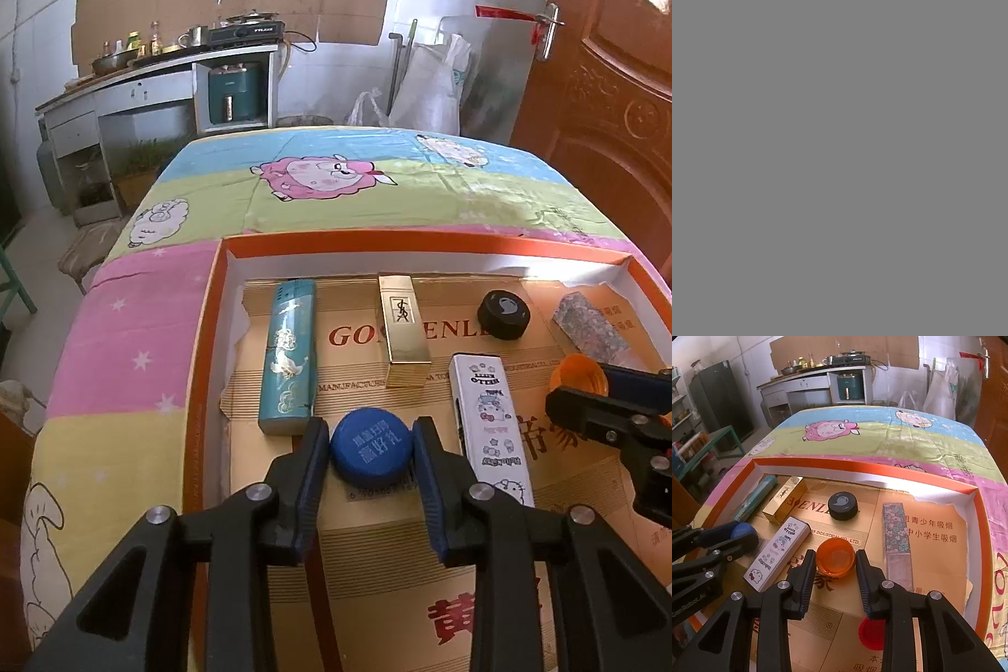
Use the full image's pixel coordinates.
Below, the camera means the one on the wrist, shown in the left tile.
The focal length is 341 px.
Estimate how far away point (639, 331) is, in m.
0.199
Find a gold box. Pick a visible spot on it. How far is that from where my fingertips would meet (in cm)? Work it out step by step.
Where the fingertips would meet: at (373, 428), depth ≈ 13.1 cm
Gold box: at (404, 329), depth ≈ 14.9 cm
Forward = object depth − fingertip depth = 14.9 − 13.1 = 1.8 cm
Right of the fingertips ≈ 1.4 cm
Down from the fingertips ≈ -3.9 cm
Straight-line distance = √(forward² + right² + down²) = √(1.8² + 1.4² + (-3.9)²) = 4.5 cm
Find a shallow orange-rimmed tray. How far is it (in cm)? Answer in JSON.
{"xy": [432, 243], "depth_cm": 18.7}
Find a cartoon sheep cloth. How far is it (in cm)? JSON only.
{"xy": [321, 173], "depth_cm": 29.2}
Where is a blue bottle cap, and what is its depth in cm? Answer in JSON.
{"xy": [370, 453], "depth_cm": 11.2}
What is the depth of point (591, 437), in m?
0.114
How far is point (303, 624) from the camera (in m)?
0.085
